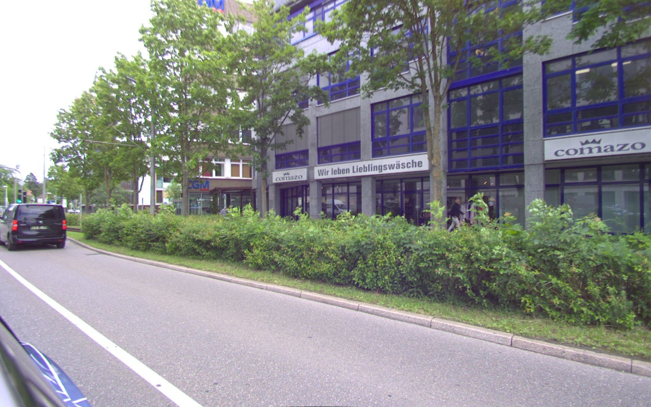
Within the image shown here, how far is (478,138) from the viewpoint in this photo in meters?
14.6

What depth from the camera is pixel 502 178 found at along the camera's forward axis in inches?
638

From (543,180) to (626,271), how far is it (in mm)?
9859

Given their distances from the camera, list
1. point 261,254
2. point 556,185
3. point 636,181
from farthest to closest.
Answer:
point 556,185 > point 636,181 > point 261,254

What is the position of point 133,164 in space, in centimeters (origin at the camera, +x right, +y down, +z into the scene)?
(-1471, -289, 2658)

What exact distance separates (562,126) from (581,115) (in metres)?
0.61

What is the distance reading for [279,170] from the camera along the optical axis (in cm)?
2205

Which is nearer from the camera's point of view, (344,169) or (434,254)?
(434,254)

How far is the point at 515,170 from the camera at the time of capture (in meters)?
15.4

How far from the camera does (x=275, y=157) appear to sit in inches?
882

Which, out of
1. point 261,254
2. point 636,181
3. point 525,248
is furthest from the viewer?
point 636,181

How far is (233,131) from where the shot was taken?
18618mm

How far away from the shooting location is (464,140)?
14.9m

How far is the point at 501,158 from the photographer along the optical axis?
13918 mm

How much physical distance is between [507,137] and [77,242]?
2068cm

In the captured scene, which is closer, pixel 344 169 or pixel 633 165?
pixel 633 165

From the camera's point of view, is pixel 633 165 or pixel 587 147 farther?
pixel 633 165

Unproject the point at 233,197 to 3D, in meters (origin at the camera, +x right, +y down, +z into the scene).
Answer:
(-10.20, -0.54, 39.48)

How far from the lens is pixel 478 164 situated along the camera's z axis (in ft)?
47.7

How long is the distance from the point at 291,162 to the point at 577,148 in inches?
575

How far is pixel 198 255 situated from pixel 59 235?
301 inches

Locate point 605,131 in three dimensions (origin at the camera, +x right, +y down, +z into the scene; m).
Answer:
(9.53, -2.29, 11.30)

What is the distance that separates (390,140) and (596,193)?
8748mm
